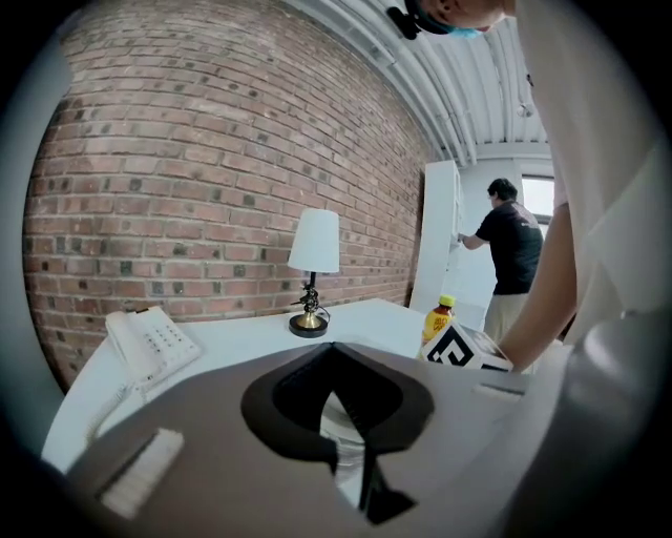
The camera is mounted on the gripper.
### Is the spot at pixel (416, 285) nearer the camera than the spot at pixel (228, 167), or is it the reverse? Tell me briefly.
The spot at pixel (228, 167) is closer.

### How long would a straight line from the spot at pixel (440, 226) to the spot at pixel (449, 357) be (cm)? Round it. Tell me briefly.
Best guess: 136 cm.

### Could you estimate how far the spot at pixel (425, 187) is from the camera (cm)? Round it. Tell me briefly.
About 123 cm.

